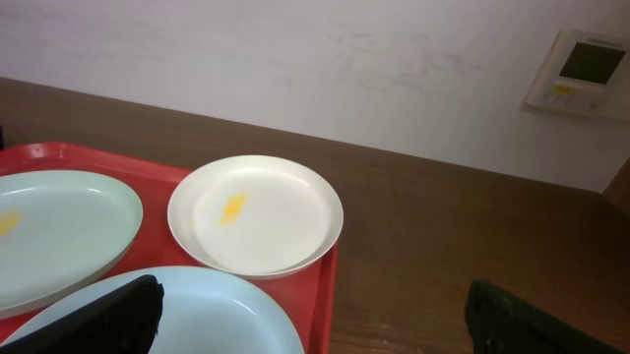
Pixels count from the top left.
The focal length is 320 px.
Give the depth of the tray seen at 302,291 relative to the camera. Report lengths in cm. 29.5cm.
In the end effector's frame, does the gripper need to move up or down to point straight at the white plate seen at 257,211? Down.
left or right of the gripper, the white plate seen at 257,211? Left.
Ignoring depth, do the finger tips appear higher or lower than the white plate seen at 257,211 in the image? Lower.
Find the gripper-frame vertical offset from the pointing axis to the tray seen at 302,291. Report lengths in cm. 14.9cm down.
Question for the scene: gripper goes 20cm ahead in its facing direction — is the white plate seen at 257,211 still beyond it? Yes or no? Yes.
